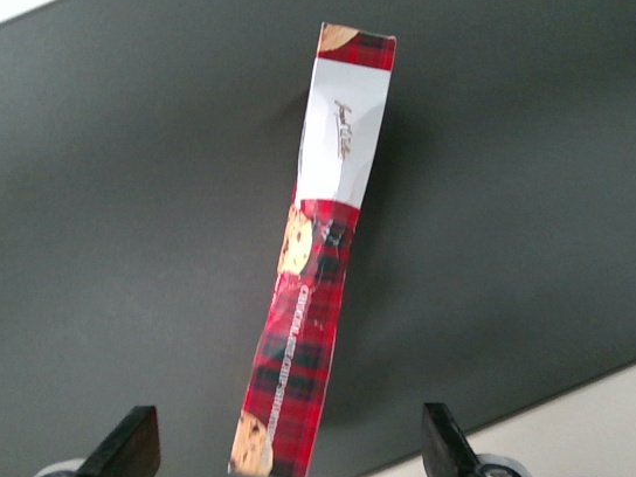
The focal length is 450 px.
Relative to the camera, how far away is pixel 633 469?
0.297 meters

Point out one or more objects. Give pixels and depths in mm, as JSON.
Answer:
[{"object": "long red plaid cookie box", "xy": [315, 278], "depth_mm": 221}]

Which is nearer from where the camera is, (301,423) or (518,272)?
(301,423)

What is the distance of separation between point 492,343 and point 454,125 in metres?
0.152

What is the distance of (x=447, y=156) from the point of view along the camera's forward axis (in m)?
0.315

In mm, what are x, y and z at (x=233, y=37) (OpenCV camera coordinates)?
(-59, -139, 322)

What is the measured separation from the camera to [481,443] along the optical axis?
11.77 inches

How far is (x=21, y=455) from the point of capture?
0.988 feet

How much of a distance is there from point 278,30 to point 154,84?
9.4cm

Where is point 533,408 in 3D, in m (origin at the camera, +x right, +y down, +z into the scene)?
(0.146, 0.116, 0.300)

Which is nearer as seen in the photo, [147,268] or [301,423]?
[301,423]

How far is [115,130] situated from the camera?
1.042 ft

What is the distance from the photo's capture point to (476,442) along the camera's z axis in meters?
0.299

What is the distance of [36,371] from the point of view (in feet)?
1.001

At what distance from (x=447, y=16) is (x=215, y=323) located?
26.7 centimetres

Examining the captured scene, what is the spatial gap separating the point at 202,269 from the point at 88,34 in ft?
0.602

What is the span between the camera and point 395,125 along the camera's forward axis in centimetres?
31.7
